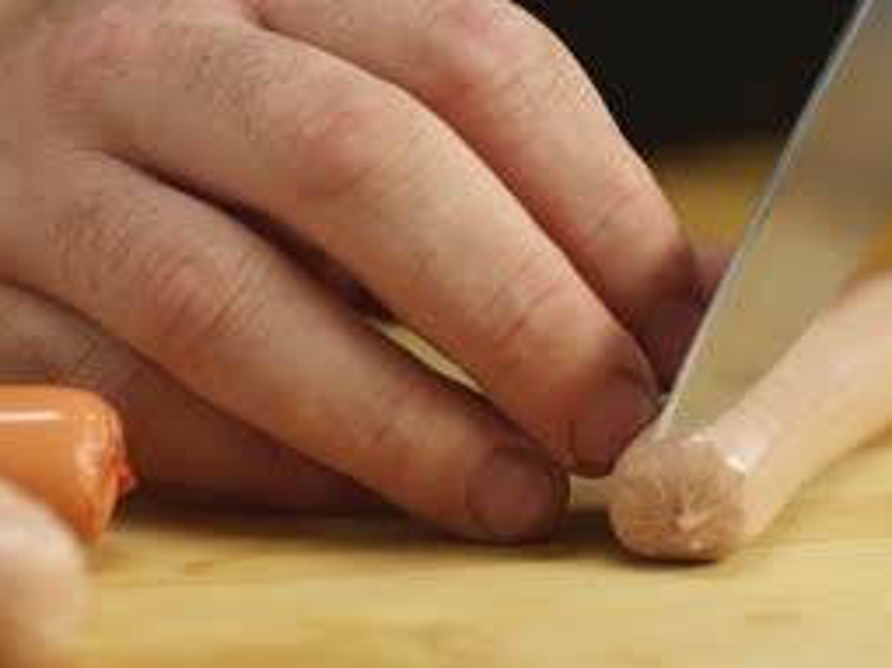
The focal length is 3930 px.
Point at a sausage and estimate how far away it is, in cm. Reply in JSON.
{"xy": [792, 421], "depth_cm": 69.7}
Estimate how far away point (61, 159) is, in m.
0.71
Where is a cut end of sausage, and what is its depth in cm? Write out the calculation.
Pixel: (680, 501)
Edges: (610, 484), (746, 515)
Apparent size = sqrt((746 - 610)^2 + (515 - 484)^2) = 139 px
Real size ≈ 2.4 cm
Distance from the camera = focal length * real size / apparent size = 3930 * 2.4 / 139 = 67.9 cm
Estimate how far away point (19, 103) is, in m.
0.72
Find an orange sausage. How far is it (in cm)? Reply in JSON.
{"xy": [29, 442], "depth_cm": 64.5}
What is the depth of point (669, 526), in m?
0.67
